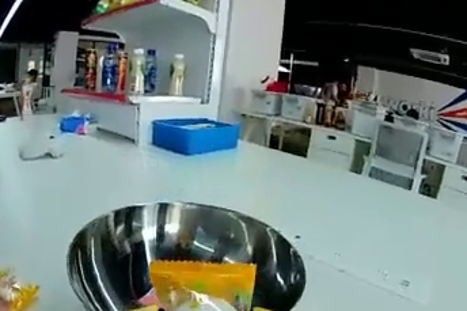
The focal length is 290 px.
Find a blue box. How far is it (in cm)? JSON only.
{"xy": [179, 136], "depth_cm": 89.9}
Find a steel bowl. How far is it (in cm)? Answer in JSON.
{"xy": [113, 251], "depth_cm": 25.9}
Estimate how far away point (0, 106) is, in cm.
461.4
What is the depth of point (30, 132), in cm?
106.8
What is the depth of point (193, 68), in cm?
115.8
